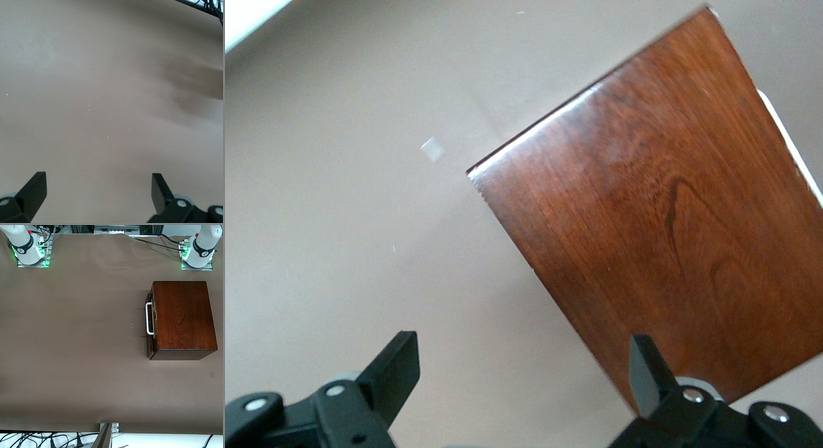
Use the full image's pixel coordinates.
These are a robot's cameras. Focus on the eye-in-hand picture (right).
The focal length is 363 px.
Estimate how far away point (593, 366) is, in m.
0.572
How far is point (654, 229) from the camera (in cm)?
33.6
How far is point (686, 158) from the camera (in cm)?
32.6
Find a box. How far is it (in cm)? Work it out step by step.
Location: (674, 214)
Edge pixels: (586, 89), (783, 373)
Size in the image = sqrt((783 - 586)^2 + (373 - 89)^2) = 346 px
Real size: about 33.7 cm
Depth = focal length * real size / size in the image = 363 * 33.7 / 346 = 35.4 cm
